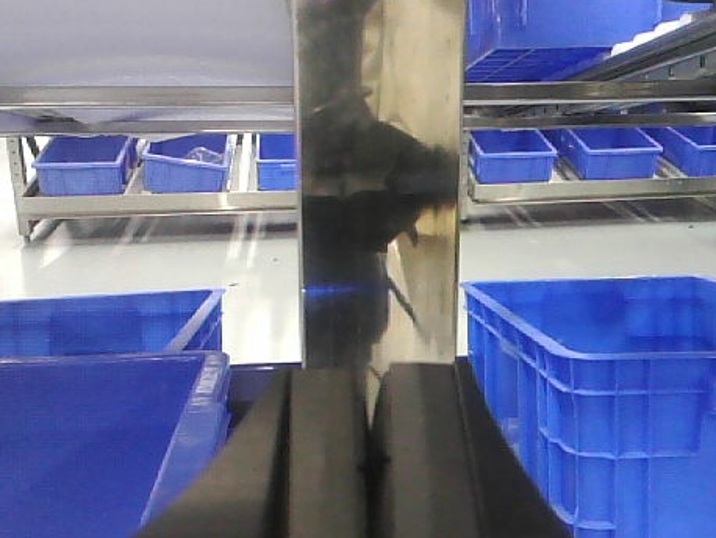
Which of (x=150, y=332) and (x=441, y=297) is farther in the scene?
(x=150, y=332)

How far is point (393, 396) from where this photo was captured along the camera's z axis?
106 mm

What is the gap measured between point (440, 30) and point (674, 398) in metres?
0.468

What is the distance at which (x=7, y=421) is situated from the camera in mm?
520

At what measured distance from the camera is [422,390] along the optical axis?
107 millimetres

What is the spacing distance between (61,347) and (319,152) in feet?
2.783

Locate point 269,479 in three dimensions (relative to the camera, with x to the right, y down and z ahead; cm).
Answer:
(-1.0, 2.4, 9.0)

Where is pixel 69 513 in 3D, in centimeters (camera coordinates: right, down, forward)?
(-18.8, 15.9, 52.3)

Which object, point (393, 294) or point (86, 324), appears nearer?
point (393, 294)

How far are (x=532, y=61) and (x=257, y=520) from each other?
2.097ft

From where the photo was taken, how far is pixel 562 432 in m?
0.611

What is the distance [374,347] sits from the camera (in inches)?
7.95

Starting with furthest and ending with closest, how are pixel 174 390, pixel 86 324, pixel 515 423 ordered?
pixel 86 324
pixel 515 423
pixel 174 390

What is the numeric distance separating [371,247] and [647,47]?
0.409 metres

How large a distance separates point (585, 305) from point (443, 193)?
78.8cm

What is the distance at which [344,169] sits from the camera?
18.2 cm

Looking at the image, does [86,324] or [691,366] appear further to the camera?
[86,324]

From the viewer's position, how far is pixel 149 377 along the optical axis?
1.701ft

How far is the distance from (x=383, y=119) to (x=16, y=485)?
0.448m

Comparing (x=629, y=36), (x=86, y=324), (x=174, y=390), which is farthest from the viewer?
(x=86, y=324)

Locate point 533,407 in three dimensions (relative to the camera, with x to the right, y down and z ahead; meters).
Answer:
(0.150, 0.117, 0.664)

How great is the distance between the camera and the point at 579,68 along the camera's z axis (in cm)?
67.1

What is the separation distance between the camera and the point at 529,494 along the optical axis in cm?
8.8
